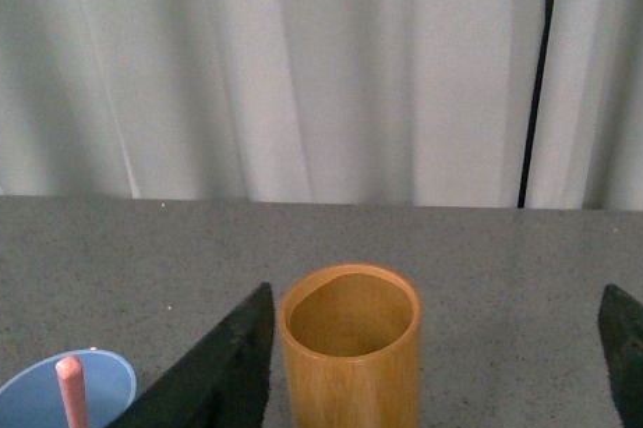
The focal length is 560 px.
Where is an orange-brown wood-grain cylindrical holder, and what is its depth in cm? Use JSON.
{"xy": [350, 317], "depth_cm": 36.1}
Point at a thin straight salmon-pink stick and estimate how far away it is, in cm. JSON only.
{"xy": [69, 368], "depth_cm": 20.0}
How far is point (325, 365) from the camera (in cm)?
28.2
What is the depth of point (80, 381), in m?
0.208
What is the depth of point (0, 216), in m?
0.628
